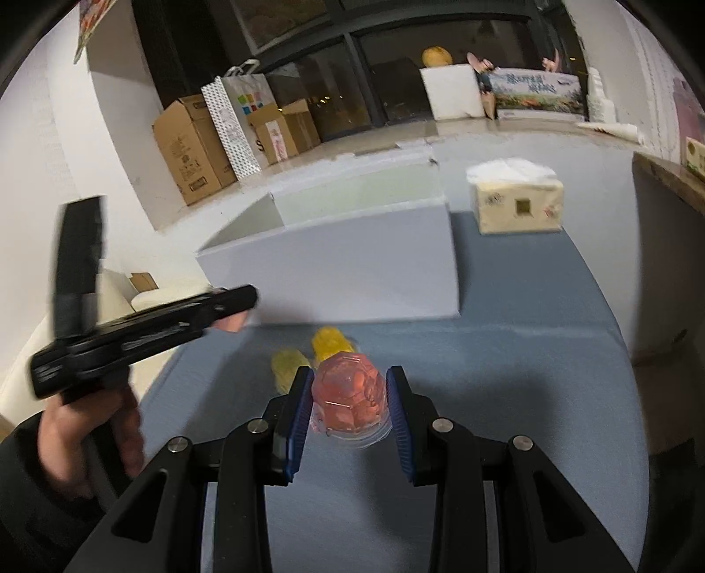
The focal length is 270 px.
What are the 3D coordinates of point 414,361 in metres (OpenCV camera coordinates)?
(0.059, 0.050, 0.230)

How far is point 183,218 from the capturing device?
0.702 m

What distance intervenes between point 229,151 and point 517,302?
95.4 cm

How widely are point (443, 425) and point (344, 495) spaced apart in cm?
12.8

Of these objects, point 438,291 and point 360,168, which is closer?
point 438,291

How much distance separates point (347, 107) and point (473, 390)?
1059 mm

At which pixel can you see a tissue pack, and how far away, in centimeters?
(518, 205), 29.6 centimeters

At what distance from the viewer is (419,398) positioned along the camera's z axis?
9.5 cm

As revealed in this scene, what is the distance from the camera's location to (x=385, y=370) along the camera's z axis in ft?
0.761

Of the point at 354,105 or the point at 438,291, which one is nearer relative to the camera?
the point at 438,291

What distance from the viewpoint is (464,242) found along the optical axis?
0.344 m

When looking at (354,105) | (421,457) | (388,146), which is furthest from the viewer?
(354,105)

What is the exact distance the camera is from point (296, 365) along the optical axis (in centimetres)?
23.5

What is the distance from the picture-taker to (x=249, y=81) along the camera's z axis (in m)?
0.706

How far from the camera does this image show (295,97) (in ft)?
2.797

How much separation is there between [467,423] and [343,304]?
165 millimetres

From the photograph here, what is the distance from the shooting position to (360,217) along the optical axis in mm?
205

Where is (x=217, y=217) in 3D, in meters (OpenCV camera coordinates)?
(-0.357, -0.240, 0.660)
